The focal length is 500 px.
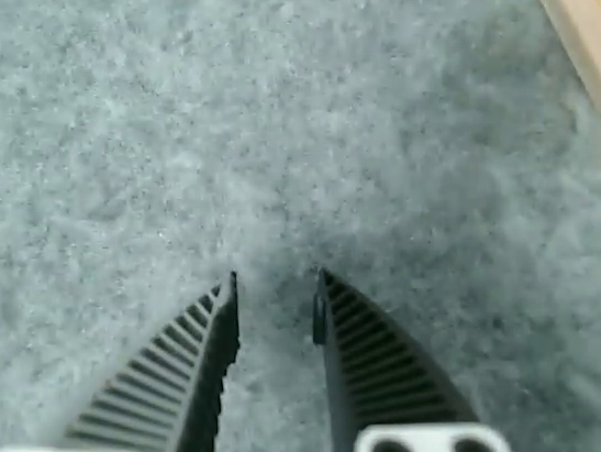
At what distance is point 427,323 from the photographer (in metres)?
0.135

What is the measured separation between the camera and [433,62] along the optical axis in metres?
0.146

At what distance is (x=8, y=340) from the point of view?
146mm

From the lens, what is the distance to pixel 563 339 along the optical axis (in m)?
0.133

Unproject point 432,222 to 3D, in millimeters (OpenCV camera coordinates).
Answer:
(36, -1, 138)

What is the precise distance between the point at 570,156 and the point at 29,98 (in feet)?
0.534

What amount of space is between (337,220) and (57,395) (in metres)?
0.095

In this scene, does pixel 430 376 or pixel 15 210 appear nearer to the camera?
pixel 430 376

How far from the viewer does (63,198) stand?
0.496ft

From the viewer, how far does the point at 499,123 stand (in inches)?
5.61

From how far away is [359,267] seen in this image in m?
0.138

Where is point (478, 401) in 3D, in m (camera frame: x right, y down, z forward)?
(0.046, 0.045, 0.132)

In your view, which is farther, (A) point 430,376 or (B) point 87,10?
(B) point 87,10

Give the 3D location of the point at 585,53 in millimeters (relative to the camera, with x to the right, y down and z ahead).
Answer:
(77, -47, 140)

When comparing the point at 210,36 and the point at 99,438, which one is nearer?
the point at 99,438

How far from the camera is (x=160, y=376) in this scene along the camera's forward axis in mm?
91

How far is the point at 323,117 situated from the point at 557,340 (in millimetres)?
87

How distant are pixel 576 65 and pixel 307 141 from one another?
0.254 feet

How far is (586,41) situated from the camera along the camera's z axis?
0.454 feet

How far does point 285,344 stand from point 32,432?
78 millimetres

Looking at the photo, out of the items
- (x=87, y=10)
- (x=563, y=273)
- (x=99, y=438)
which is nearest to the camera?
(x=99, y=438)

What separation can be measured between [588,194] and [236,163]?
9.7 centimetres

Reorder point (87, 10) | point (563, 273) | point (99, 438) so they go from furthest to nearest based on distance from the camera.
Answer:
point (87, 10)
point (563, 273)
point (99, 438)
